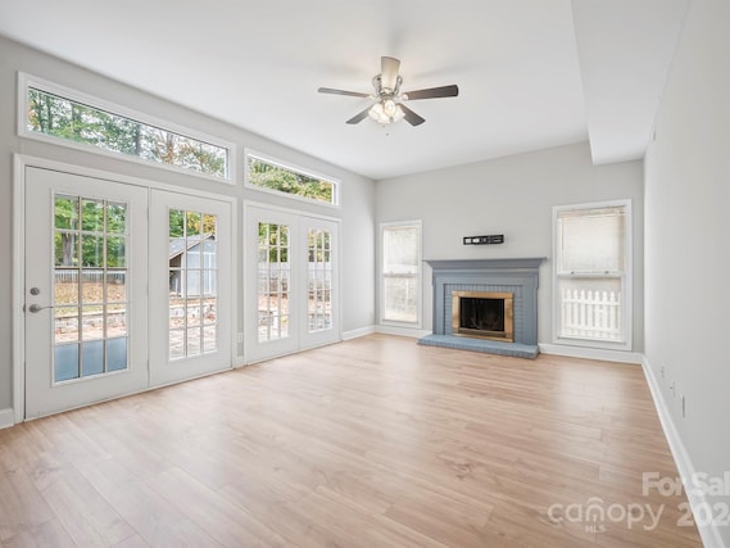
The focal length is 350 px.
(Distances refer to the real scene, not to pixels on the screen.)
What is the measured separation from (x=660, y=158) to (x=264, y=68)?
3.48 meters

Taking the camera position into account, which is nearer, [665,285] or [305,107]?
[665,285]

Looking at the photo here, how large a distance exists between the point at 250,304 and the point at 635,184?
518 centimetres

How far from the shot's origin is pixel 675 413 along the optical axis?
229cm

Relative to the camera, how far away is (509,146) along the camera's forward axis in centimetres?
493

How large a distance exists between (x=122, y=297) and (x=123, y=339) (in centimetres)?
41

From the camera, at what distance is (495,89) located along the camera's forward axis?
3371 millimetres

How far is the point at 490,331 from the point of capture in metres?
5.50

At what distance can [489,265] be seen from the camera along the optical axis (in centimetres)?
539

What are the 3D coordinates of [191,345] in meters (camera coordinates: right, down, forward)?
(-1.93, 0.80, 3.88)

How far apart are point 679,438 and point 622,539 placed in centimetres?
98

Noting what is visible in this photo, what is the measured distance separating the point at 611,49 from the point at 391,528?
10.3 ft

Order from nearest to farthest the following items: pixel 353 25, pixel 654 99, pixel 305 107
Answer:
pixel 353 25 → pixel 654 99 → pixel 305 107

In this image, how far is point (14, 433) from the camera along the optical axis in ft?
8.39

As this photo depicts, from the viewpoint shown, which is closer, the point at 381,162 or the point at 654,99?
the point at 654,99

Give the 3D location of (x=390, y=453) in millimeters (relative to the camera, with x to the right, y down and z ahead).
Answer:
(167, 1168, 2264)

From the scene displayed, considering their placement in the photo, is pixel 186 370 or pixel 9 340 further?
pixel 186 370

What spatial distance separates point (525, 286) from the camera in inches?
203

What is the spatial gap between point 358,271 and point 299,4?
173 inches

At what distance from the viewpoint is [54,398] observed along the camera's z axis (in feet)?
9.54

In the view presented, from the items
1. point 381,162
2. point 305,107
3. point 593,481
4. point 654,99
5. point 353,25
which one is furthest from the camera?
point 381,162

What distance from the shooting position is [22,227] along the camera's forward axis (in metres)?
2.74

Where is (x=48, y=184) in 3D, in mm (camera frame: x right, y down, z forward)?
(-2621, -743, 2874)
